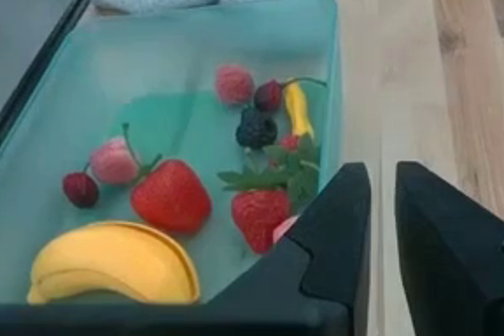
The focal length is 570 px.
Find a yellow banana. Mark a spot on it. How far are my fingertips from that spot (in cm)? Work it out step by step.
Where the fingertips would meet: at (381, 181), depth ≈ 10.9 cm
Yellow banana: at (112, 266), depth ≈ 28.7 cm
Ahead = object depth − fingertip depth = 28.7 − 10.9 = 17.8 cm
Right of the fingertips ≈ -11.9 cm
Down from the fingertips ≈ 7.4 cm
Distance = √(ahead² + right² + down²) = √(17.8² + (-11.9)² + 7.4²) = 22.7 cm
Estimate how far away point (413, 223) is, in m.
0.093
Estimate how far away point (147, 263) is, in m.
0.291
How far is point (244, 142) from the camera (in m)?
0.356
